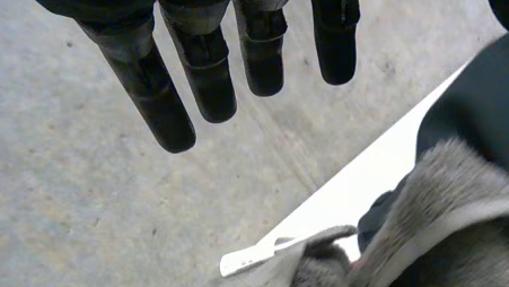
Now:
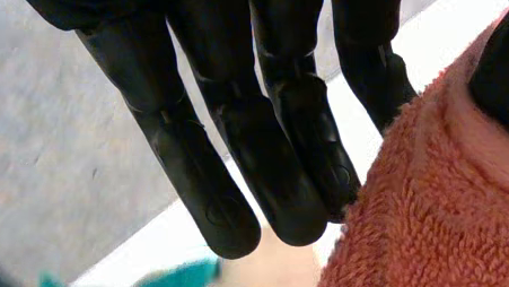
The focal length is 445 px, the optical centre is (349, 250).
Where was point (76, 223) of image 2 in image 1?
out of view
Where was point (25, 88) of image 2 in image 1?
[87, 150]
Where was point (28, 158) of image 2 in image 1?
[89, 221]
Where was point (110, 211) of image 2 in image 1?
[170, 273]
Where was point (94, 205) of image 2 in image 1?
[153, 267]
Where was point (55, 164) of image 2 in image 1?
[115, 225]
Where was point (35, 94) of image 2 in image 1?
[97, 155]
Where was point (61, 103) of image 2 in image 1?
[122, 162]
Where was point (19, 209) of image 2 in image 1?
[79, 275]
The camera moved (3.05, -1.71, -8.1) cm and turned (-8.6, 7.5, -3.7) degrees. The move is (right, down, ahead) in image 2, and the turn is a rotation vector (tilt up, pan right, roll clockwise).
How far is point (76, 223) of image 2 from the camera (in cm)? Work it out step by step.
Match in image 1: out of view, so can't triangulate
Depth ≈ 60.6 cm
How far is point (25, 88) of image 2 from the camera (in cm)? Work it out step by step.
Match in image 1: (87, 150)
Lens distortion: small
Without the rotation = (87, 150) rotated by (8.6, -7.5, 3.7) degrees = (-5, 41)
Shift in y = 41 - 88 = -47 px
Pixels from centre = 41 - 250 = -209 px
Depth = (focal length * move down - pixels from centre * move ahead) / shift = (445 * (-1.71) - (-209) * (-8.1)) / (-47) = (-760.95 - 1692.9) / (-47) = -2453.85 / (-47) = 52.2 cm
